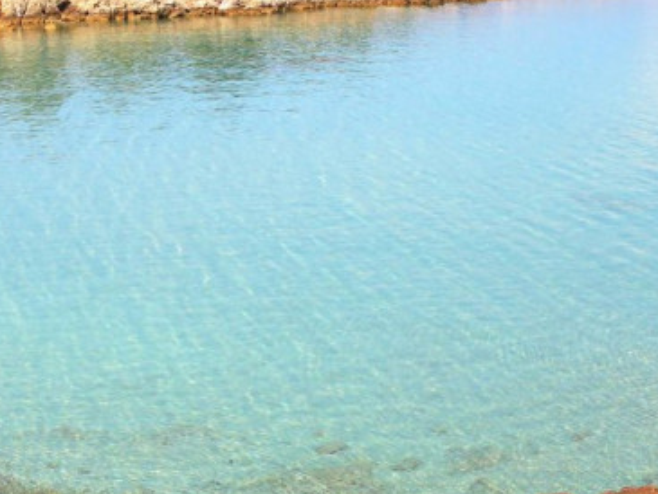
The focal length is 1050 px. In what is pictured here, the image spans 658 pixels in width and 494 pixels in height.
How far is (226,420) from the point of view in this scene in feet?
39.9

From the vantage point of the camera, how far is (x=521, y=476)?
36.9 feet

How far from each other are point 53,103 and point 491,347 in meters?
21.4

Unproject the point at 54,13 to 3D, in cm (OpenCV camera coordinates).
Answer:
(-1445, -1232, 5401)

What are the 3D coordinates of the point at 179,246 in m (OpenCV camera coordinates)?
(-2.64, -0.02, 18.23)

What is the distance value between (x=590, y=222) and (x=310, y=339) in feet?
24.9

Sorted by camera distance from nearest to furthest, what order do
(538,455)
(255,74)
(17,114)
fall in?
(538,455) → (17,114) → (255,74)

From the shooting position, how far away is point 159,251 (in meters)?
17.9

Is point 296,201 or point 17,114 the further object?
point 17,114

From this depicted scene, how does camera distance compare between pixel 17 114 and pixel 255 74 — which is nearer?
pixel 17 114

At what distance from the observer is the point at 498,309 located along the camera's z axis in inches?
617

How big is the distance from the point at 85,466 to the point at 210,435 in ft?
4.82

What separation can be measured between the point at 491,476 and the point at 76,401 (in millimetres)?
4910

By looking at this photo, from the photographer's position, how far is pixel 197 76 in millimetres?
37338

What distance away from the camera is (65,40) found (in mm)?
47277

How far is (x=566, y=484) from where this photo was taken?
11135mm

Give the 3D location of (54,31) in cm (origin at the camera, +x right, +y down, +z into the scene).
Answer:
(-1352, -1064, 5055)

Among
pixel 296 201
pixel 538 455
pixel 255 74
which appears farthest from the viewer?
pixel 255 74

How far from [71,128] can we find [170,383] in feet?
54.9

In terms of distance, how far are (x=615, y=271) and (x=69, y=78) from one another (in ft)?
81.5

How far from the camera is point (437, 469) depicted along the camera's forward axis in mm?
11330

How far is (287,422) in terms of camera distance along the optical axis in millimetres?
12196
